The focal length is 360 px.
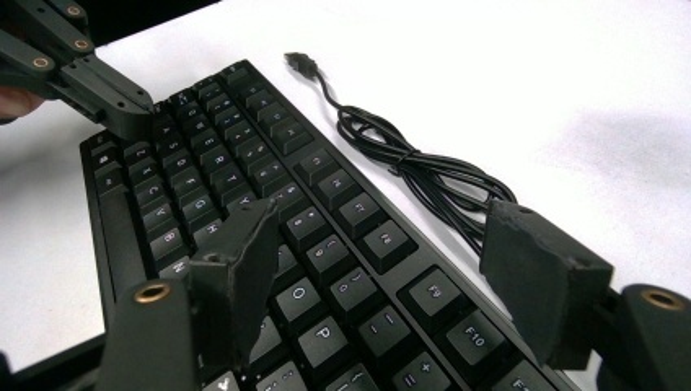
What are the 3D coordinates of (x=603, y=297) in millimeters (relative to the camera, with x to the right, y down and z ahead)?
(47, 19, 64)

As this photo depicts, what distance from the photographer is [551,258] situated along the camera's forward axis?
0.069 metres

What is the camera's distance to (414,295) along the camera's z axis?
12.4 centimetres

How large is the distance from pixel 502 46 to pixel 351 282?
0.215m

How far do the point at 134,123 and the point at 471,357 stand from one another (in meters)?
0.176

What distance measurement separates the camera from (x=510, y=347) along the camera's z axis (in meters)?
0.110

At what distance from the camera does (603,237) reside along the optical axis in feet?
0.492

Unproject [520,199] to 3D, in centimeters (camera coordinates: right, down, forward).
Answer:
(8.4, 0.2, 16.9)

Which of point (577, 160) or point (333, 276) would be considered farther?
point (577, 160)

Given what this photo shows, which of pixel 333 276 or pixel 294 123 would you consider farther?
pixel 294 123

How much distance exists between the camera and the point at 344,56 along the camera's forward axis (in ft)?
0.911

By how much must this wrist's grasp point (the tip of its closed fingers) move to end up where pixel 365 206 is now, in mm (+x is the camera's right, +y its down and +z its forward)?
(0, -2, 40)

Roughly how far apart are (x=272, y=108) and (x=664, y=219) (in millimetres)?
200

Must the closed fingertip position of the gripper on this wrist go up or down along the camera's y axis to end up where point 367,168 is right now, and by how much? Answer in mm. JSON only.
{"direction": "up", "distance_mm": 21}

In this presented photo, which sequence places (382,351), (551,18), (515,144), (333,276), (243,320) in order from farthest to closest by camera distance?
(551,18), (515,144), (333,276), (382,351), (243,320)

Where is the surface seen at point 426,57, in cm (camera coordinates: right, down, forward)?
(5.9, -10.1, 25.8)

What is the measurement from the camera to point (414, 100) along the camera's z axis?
0.229 metres

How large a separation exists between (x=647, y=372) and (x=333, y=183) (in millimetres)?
128

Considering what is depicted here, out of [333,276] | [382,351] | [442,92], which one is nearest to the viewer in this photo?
[382,351]

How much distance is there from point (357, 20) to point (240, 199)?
0.220 m

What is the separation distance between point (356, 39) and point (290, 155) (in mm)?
153

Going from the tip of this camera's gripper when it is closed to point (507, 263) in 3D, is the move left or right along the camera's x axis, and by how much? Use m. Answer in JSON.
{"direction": "right", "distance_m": 0.030}

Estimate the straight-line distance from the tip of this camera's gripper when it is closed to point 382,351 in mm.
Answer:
44

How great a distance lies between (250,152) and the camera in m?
0.190

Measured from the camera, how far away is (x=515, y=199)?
15.5 cm

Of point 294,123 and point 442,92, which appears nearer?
point 294,123

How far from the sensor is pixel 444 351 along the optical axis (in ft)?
0.375
